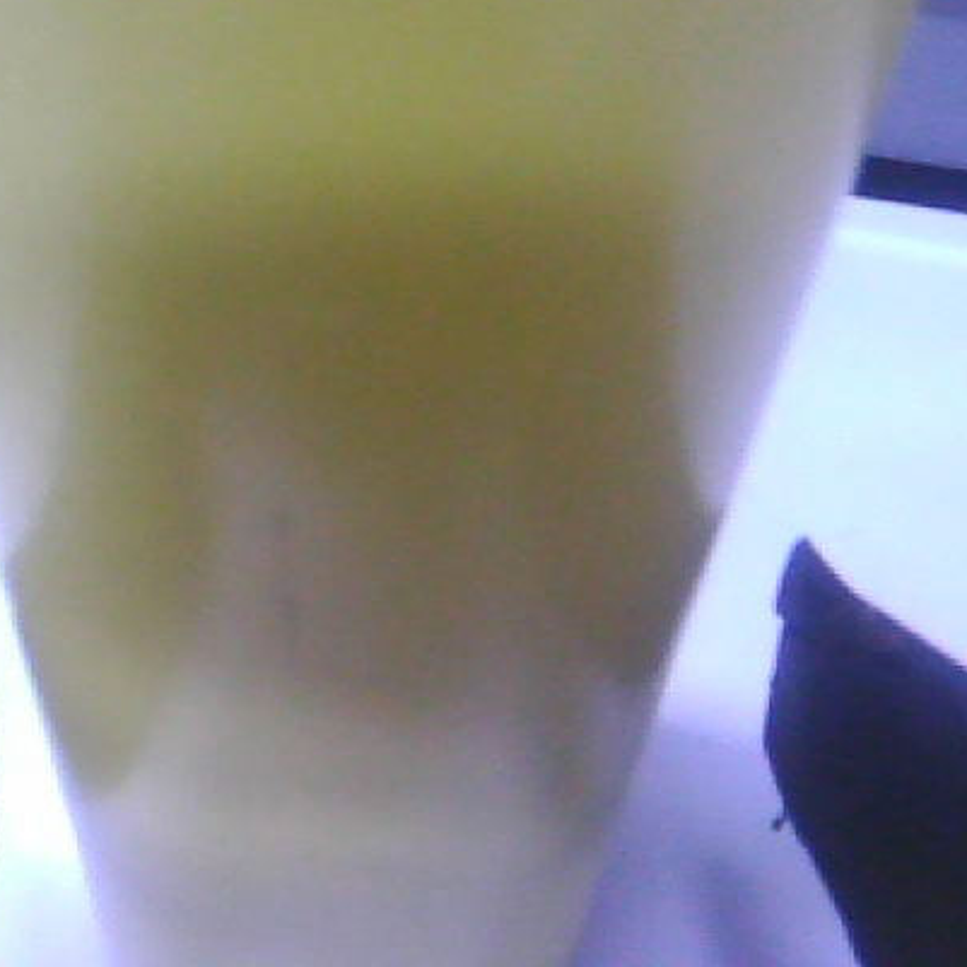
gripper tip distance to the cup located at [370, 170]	6.2 cm.
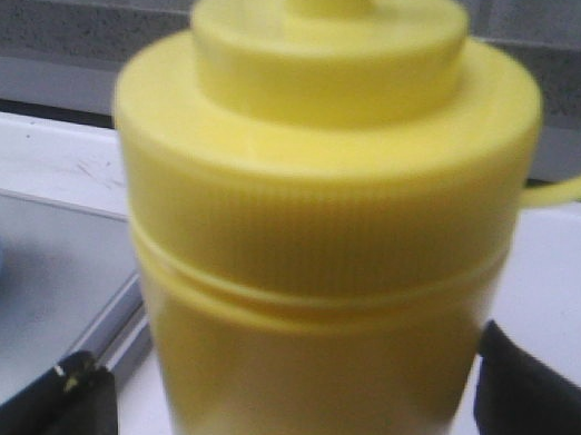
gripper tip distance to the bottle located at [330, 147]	6.5 cm.
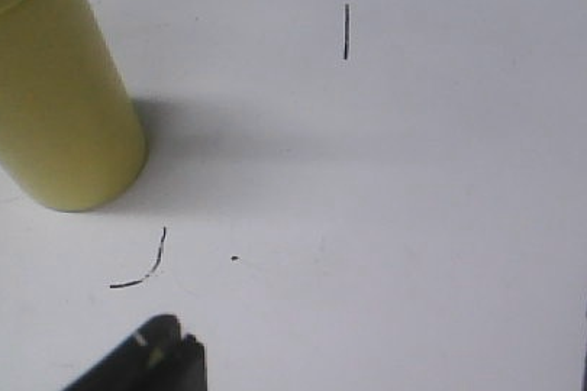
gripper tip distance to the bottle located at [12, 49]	17.9 cm.
